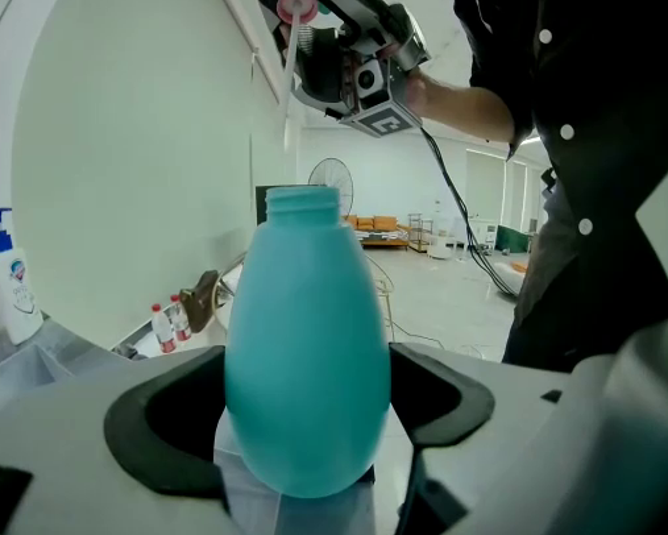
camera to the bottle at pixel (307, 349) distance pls ~6.0 centimeters
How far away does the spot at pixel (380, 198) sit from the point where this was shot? ~427.6 centimeters
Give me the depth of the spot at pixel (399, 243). ~441.2 centimeters
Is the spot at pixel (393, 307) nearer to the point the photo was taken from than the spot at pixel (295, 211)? Nope
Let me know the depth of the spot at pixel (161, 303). ~71.6 centimeters
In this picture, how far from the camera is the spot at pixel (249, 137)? ~156.0 centimeters
